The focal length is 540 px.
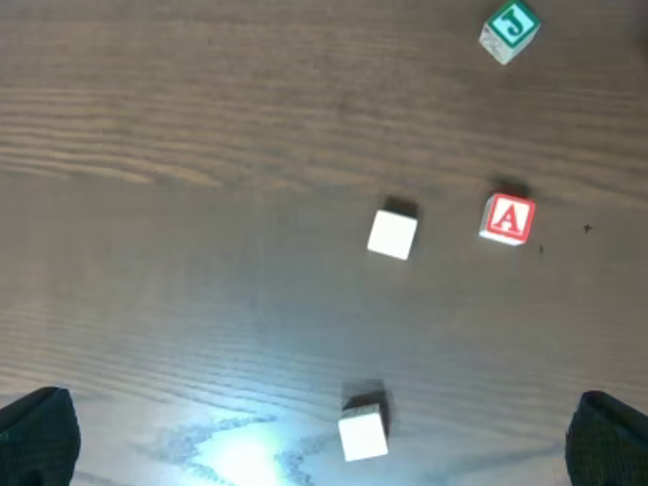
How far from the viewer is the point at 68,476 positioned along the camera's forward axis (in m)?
0.10

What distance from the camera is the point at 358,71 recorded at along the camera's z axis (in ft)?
1.44

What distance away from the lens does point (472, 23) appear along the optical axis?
0.43m

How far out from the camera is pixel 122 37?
0.46 m

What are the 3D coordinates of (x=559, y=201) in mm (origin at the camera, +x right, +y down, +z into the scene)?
(181, -32, 413)

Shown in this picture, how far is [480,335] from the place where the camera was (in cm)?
41.2

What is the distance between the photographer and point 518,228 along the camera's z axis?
38.5cm

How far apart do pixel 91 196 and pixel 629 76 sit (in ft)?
1.47

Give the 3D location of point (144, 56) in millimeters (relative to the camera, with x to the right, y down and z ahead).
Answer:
(-157, -163, 460)

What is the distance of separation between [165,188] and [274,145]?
99 mm

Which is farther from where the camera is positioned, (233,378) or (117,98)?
(117,98)

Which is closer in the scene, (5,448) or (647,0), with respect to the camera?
(5,448)

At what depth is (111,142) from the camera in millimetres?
458

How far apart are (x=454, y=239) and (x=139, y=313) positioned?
0.26 meters

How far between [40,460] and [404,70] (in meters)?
0.41

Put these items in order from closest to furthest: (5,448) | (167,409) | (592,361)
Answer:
(5,448)
(592,361)
(167,409)

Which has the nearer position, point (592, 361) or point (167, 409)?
point (592, 361)

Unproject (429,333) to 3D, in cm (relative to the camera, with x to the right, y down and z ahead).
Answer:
(8.1, 7.0, 41.7)

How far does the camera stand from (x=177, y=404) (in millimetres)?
436

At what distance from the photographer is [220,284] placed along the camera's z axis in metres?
0.44

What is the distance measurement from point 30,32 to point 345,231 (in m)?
0.34

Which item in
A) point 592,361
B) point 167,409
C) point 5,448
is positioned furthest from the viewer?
point 167,409

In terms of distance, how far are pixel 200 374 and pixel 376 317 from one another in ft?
0.49
